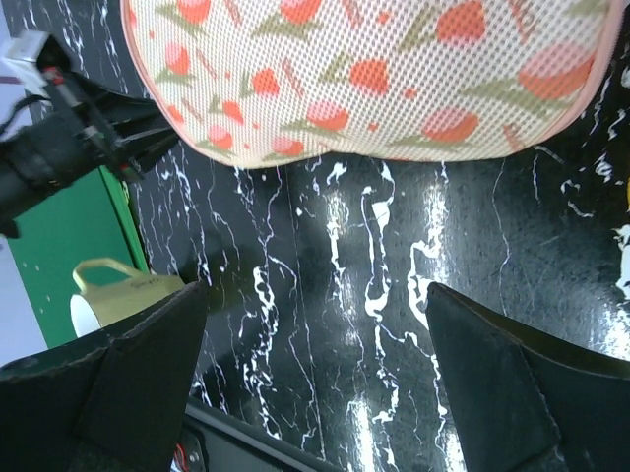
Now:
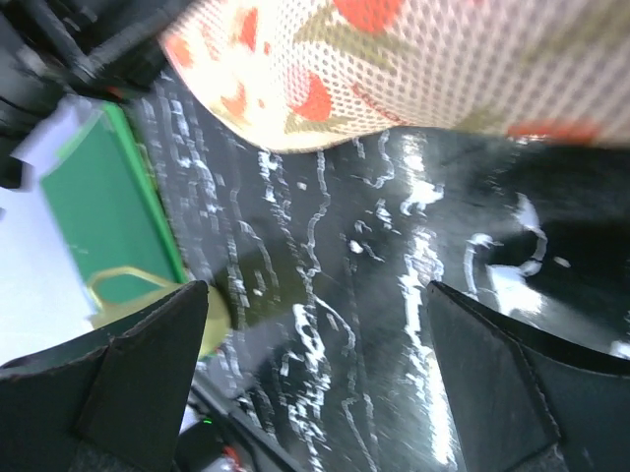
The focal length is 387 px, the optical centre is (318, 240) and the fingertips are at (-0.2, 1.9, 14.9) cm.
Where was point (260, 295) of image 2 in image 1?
[224, 287]
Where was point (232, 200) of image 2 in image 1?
[207, 198]
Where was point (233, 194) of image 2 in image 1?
[208, 193]
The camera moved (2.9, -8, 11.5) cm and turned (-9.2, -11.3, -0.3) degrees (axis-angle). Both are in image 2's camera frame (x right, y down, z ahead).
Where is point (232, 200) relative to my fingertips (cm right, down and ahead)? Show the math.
Match in image 1: (207, 198)
Lens distortion: small
With the camera's turn undone = (207, 198) rotated by (9.2, 11.3, 0.3) degrees = (285, 136)
Shift in y = 136 - 200 = -64 px
Pixels from centre = 136 - 240 = -104 px
Depth = (focal length * move down - pixels from centre * move ahead) / shift = (387 * (-8) - (-104) * 11.5) / (-64) = (-3096 - (-1196)) / (-64) = -1900 / (-64) = 29.7 cm
Right of the camera = (x - centre x) * depth / focal length = (232 - 318) * 29.7 / 387 = -6.6 cm
Down from the camera = (y - centre y) * depth / focal length = (200 - 240) * 29.7 / 387 = -3.1 cm
From the fingertips = (right, down, depth) - fingertips = (-6.6, -3.1, 29.7) - (-0.2, 1.9, 14.9) = (-6.4, -5.0, 14.8) cm
Would the fingertips close on that exact spot? no
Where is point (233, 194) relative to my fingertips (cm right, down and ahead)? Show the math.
Match in image 1: (208, 193)
Lens distortion: small
With the camera's turn undone = (208, 193) rotated by (9.2, 11.3, 0.3) degrees = (285, 130)
Shift in y = 130 - 194 = -64 px
Pixels from centre = 130 - 240 = -110 px
Depth = (focal length * move down - pixels from centre * move ahead) / shift = (387 * (-8) - (-110) * 11.5) / (-64) = (-3096 - (-1265)) / (-64) = -1831 / (-64) = 28.6 cm
Right of the camera = (x - centre x) * depth / focal length = (233 - 318) * 28.6 / 387 = -6.3 cm
Down from the camera = (y - centre y) * depth / focal length = (194 - 240) * 28.6 / 387 = -3.4 cm
From the fingertips = (right, down, depth) - fingertips = (-6.3, -3.4, 28.6) - (-0.2, 1.9, 14.9) = (-6.1, -5.3, 13.7) cm
Would the fingertips close on that exact spot? no
